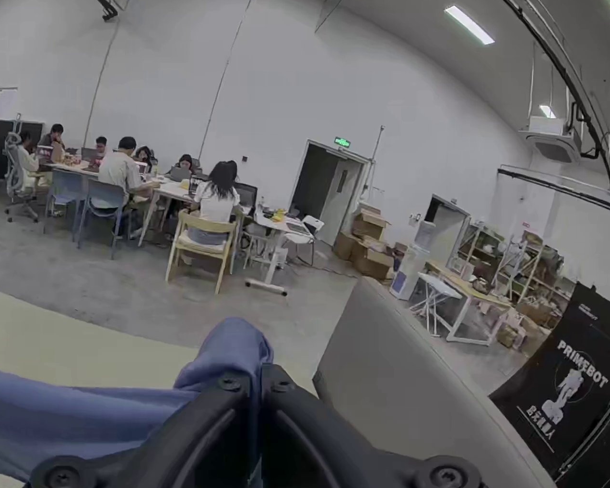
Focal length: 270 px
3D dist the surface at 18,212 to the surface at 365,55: 718 cm
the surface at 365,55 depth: 524 cm
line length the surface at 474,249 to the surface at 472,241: 25 cm
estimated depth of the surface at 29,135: 201 cm
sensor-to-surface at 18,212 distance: 227 cm
